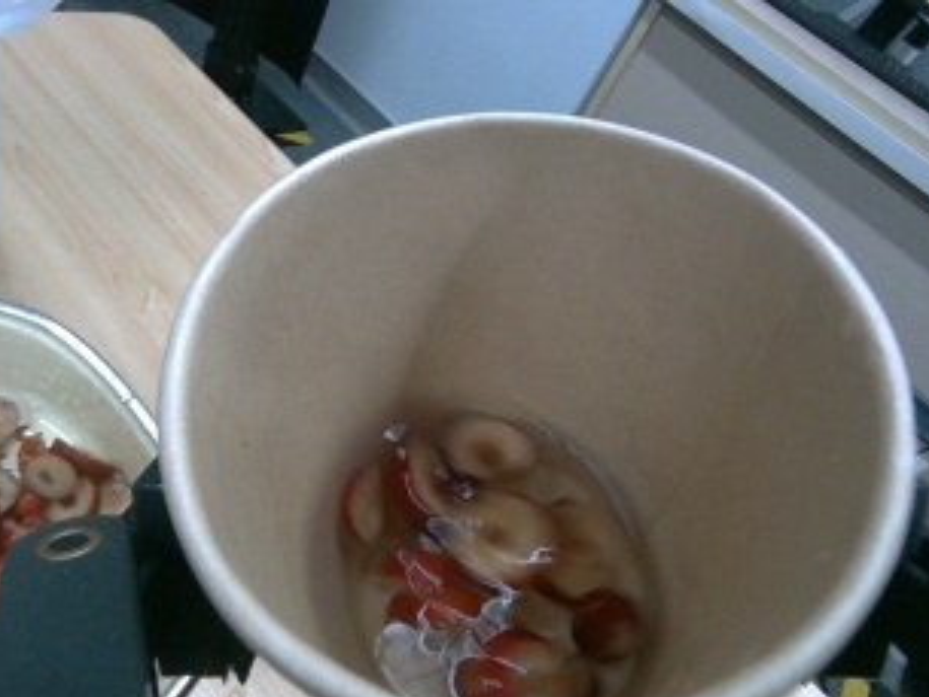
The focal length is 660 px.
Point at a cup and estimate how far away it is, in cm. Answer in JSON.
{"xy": [516, 266], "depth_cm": 12.1}
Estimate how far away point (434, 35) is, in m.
1.586
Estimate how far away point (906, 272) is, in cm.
114.9
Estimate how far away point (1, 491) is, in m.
0.176
